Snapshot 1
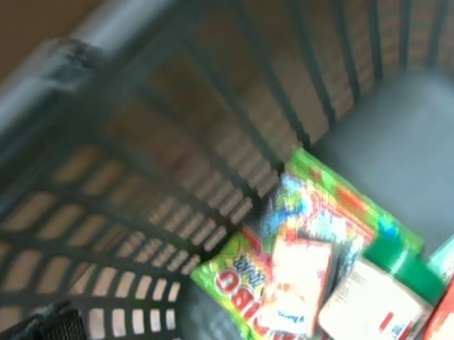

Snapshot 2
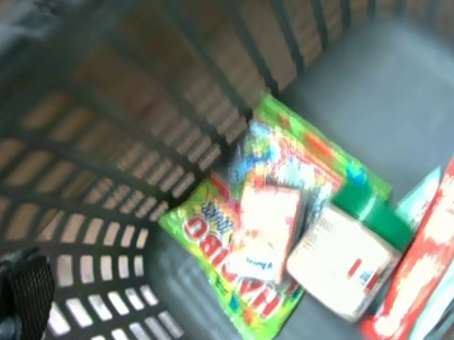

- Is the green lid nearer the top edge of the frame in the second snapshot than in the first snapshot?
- yes
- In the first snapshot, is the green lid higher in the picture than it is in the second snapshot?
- no
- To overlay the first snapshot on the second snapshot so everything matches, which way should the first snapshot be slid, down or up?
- up
